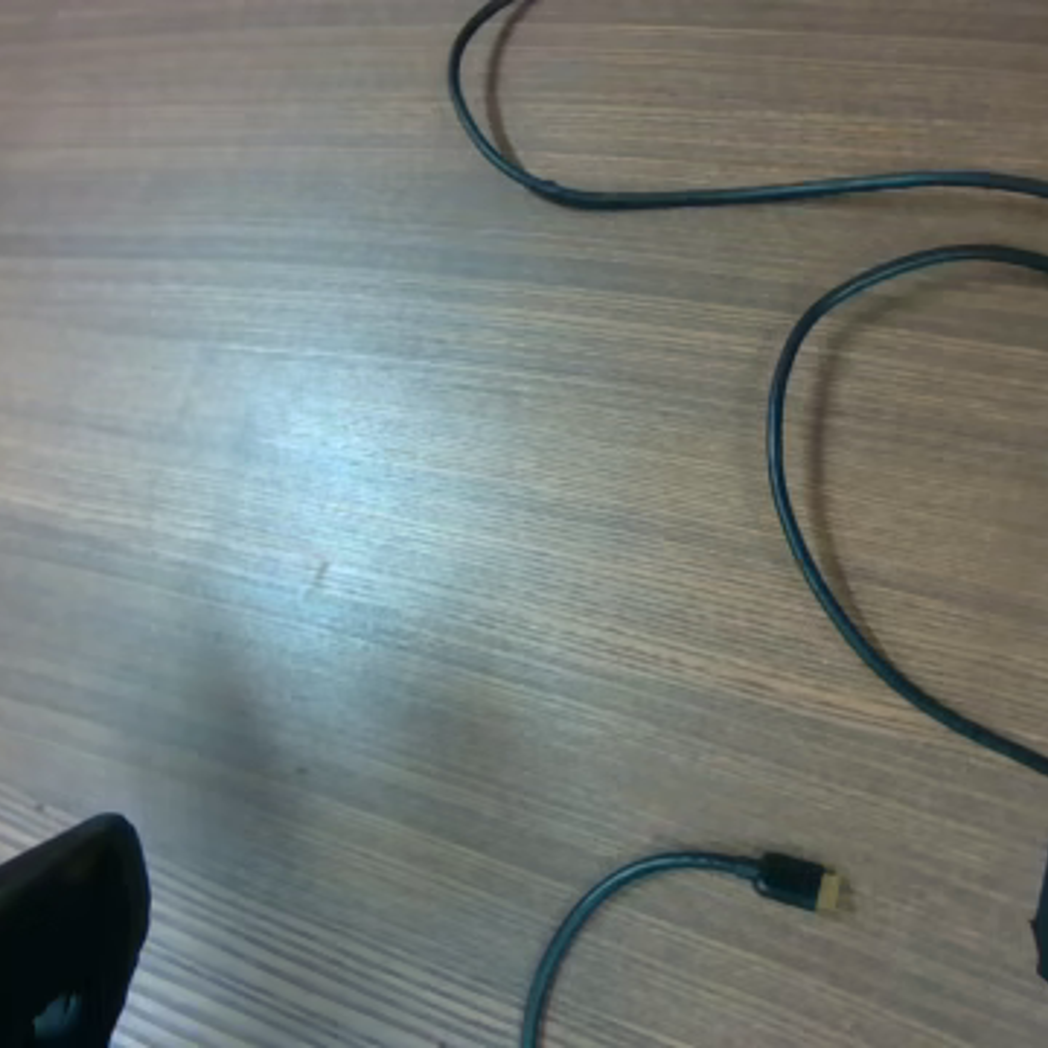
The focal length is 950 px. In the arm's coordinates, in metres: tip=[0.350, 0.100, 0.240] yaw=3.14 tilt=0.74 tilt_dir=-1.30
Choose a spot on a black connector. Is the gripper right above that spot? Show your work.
Black connector: pixel (796, 883)
Spot straight below the gripper: (785, 814)
Error right in the picture ~ 0.003 m
Error up in the picture ~ -0.022 m
Picture right, in the arm's axes = (cos(yaw), sin(yaw)) = (cos(3.14), sin(3.14)) = (-1.000, 0.002)
Picture up, in the arm's axes = (-sin(yaw), cos(yaw)) = (-0.002, -1.000)
Move = error right * picture right + error up * picture up = 0.003 * (-1.000, 0.002) + (-0.022) * (-0.002, -1.000) = (-0.003, 0.022) m
Target = tip + move = (0.350, 0.100) + (-0.003, 0.022) = (0.347, 0.122) m
Length of the move = sqrt((-0.003)**2 + 0.022**2) = 0.022 m
Lined up (within 0.02 m)? 0.022 >= 0.02, so no
